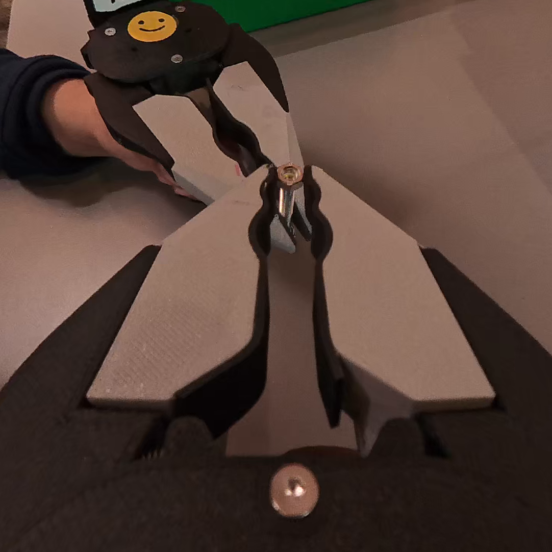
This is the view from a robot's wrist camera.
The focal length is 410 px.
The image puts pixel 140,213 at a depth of 12.2 in.
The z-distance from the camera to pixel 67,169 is 12.8 in.
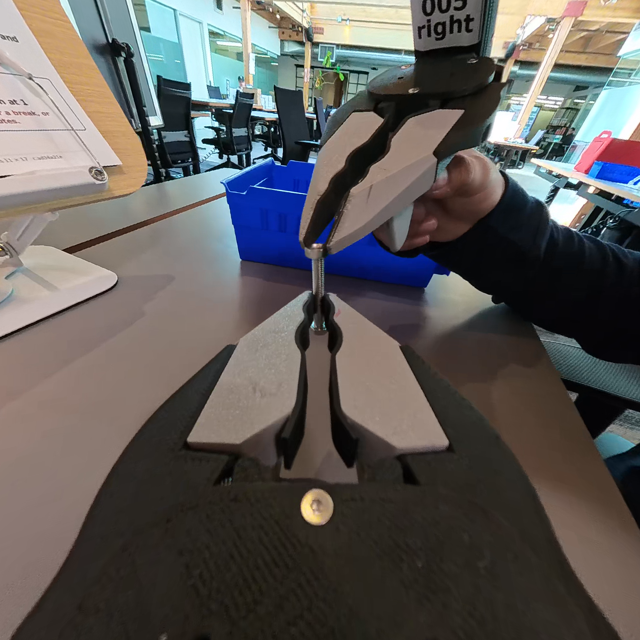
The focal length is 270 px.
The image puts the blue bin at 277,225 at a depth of 13.3 in.
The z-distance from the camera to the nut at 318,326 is 5.6 in.
